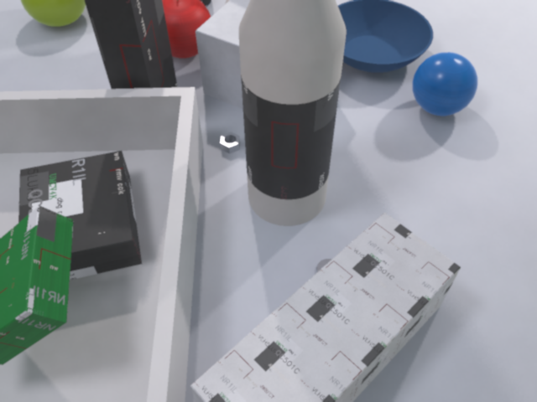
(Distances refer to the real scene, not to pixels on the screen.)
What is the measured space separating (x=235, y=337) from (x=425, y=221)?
0.209 metres

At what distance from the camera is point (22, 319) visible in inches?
13.23

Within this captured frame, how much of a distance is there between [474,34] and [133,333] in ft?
1.808

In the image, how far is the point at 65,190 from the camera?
47.7 cm

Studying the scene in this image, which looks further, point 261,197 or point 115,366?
point 261,197

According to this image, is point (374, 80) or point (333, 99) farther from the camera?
point (374, 80)

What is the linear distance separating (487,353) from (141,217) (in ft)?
1.054

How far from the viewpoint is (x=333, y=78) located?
0.384 meters

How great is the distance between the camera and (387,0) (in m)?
0.670

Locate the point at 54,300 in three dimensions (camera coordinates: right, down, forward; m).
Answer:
(-0.139, 0.065, 0.350)

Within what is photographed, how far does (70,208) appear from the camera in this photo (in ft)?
1.524

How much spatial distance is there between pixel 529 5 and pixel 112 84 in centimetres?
56.5

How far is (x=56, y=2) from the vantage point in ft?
2.145

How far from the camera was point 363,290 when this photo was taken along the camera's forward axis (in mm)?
387

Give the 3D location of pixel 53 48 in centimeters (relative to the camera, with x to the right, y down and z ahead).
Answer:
(-27.0, -19.2, 67.5)

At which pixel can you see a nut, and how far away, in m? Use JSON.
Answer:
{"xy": [228, 139], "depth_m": 0.567}

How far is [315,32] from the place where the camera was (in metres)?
0.350

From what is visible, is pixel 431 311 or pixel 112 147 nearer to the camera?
pixel 431 311
